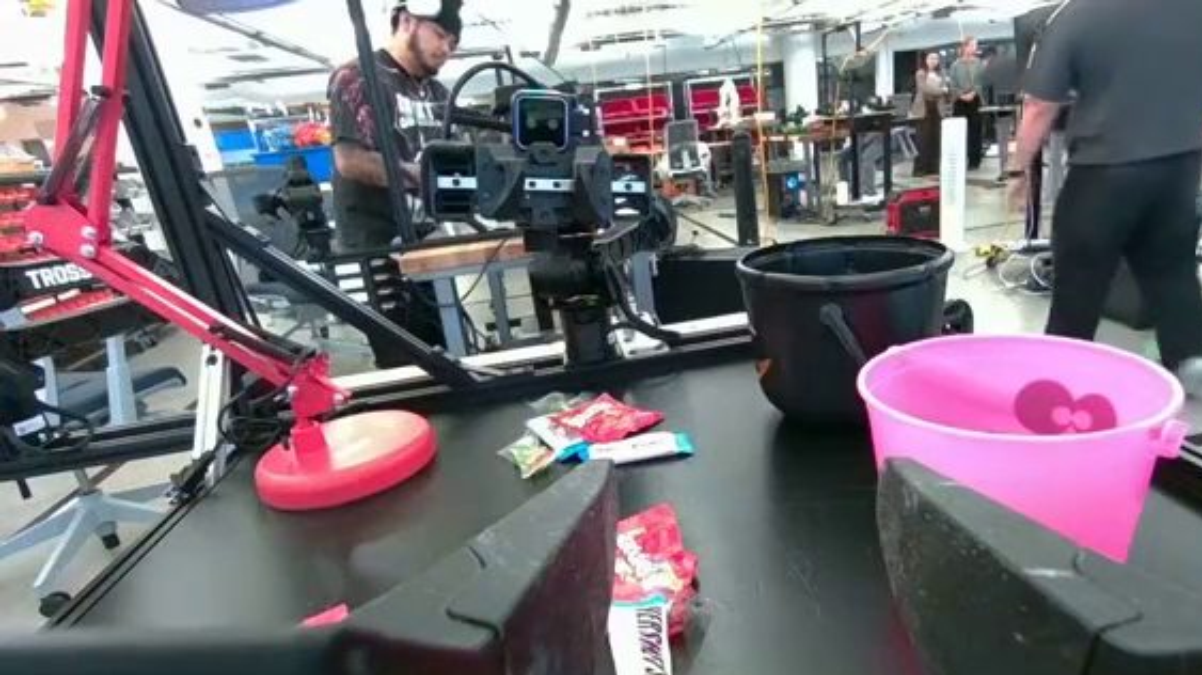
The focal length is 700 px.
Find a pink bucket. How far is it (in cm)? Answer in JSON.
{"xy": [1032, 415], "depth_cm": 40.6}
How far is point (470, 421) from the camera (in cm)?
69.3
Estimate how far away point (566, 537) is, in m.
0.078
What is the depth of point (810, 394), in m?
0.548
